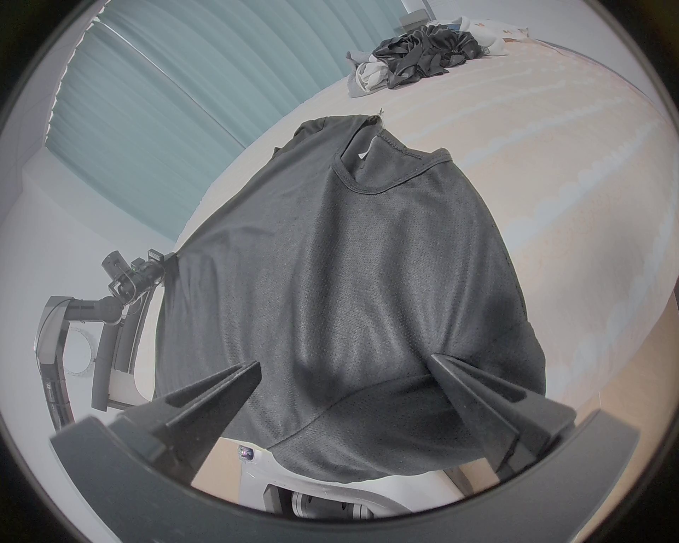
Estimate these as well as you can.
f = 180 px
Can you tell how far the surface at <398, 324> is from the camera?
~9.2 cm

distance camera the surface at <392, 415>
~7.4 cm

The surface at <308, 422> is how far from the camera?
~9.0 cm

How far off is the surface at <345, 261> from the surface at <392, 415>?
~9.8 cm

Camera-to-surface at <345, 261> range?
~13.1 cm

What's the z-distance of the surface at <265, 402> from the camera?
~10.9 cm

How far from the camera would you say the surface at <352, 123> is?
~22.8 cm

